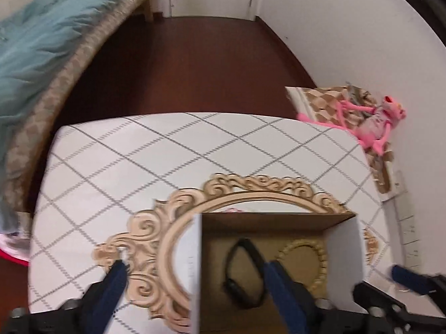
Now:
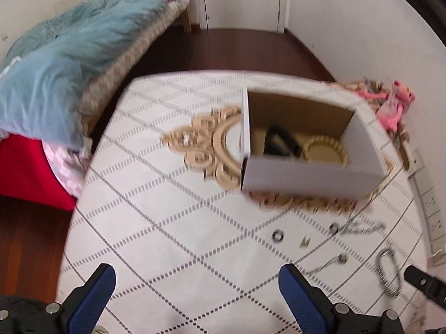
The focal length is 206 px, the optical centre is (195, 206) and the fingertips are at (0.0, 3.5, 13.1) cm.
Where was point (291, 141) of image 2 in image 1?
[260, 261]
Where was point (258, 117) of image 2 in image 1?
[219, 225]
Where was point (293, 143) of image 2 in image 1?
[261, 266]
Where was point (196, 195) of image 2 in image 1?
out of view
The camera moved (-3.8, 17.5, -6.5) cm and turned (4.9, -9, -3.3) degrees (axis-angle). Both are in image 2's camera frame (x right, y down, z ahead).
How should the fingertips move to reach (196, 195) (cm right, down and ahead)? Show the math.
In image 1: out of view, so can't triangulate
Depth ≈ 25.2 cm
Right of the camera = (x - centre x) · depth / focal length = (196 - 195) · 25.2 / 206 = 0.1 cm
Down from the camera = (y - centre y) · depth / focal length = (195 - 206) · 25.2 / 206 = -1.3 cm
From the fingertips = (right, down, depth) - fingertips = (0.1, -1.3, 25.2) - (0.0, 3.5, 13.1) = (0.1, -4.8, 12.1) cm
Between the fingers? no
